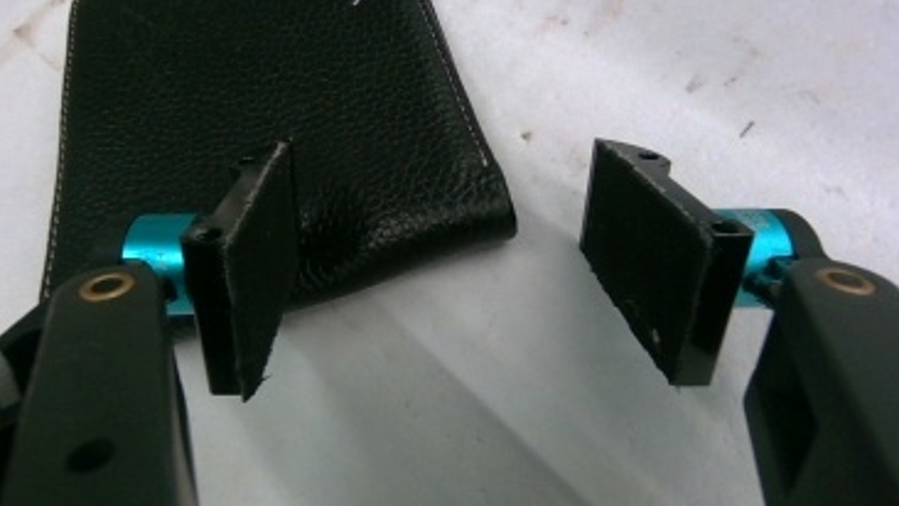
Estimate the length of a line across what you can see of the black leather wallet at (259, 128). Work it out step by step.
True size ~ 9.9 cm
Opposite edges: (55, 196), (453, 64)
Size in pixels = sqrt((453 - 55)**2 + (196 - 64)**2) = 419 px
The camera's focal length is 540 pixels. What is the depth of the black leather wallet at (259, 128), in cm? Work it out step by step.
Depth = focal length * true size / size in pixels = 540 * 9.9 / 419 = 12.8 cm
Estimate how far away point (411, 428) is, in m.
0.097
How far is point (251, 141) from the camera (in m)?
0.118
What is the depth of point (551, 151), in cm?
11.7
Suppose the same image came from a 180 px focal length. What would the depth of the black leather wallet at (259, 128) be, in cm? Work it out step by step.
Depth = focal length * true size / size in pixels = 180 * 9.9 / 419 = 4.3 cm
